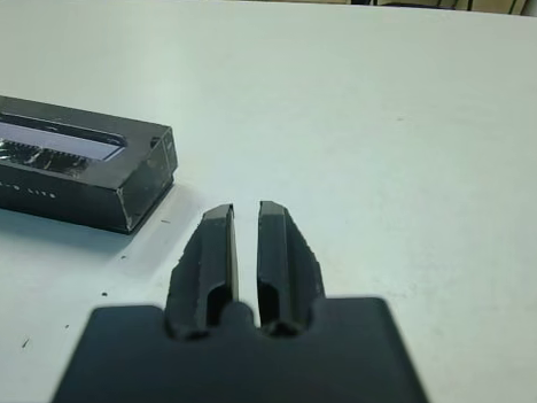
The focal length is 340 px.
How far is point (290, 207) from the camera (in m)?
0.181
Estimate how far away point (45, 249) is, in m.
0.160
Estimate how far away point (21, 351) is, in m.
0.122
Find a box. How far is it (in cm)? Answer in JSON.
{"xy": [53, 161], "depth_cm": 16.0}
